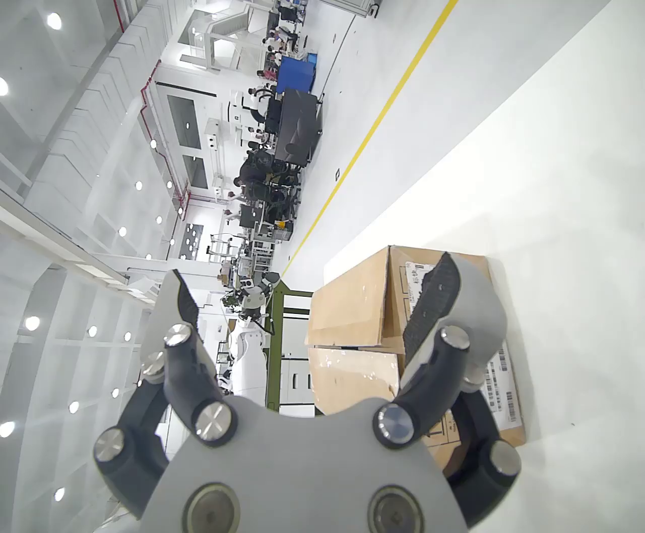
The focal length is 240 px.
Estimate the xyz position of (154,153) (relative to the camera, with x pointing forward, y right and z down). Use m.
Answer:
(5.803, -4.023, -2.612)

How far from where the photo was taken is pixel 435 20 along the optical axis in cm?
135.8

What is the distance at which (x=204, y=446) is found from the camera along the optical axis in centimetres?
5.2

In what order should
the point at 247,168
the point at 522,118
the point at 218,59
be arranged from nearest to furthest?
the point at 522,118 < the point at 247,168 < the point at 218,59

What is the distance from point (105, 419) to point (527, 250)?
26.114 ft

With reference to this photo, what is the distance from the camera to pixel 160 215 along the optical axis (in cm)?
641.0

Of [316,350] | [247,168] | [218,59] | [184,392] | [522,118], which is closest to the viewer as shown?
[184,392]

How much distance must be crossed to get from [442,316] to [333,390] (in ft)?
1.327

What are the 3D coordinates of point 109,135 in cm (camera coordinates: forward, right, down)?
(404.4, -369.5, -220.0)

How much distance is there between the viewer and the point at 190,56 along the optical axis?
503.8 cm

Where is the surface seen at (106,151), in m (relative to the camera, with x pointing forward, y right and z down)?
(4.067, -3.755, -1.904)

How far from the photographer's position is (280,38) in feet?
15.016

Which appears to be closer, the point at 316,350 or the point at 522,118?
the point at 522,118

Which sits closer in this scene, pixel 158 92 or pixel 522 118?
pixel 522 118

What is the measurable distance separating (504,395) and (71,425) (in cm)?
702.6

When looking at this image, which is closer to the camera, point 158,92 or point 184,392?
point 184,392

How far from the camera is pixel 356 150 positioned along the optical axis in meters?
2.261

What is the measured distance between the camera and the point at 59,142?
10.765ft

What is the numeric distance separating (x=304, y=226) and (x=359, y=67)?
2.100 metres

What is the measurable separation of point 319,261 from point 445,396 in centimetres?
292.5

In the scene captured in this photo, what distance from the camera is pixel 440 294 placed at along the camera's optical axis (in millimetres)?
88

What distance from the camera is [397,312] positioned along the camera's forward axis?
0.272 metres

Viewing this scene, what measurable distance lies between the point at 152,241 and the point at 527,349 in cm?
748.0
